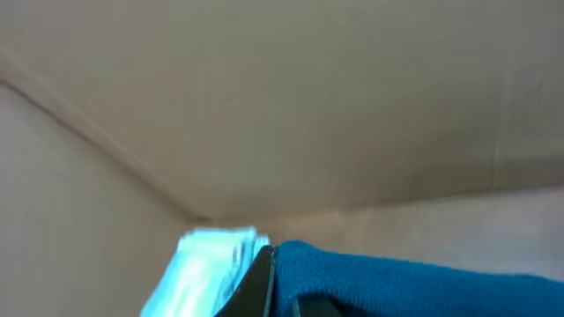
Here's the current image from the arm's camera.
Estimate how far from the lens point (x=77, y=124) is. Roughly 58.2 cm from the viewpoint.
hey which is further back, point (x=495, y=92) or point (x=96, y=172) Farther: point (x=96, y=172)
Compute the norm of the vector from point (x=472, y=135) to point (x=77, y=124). I'd say 73.3 cm.
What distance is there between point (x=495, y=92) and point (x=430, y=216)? Looks like 27.2 cm.
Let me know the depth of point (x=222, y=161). That's 60.2 cm.
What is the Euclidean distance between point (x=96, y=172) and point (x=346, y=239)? Roughly 58.0 cm in a straight line.
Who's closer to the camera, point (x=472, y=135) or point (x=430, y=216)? The nearer one is point (x=472, y=135).
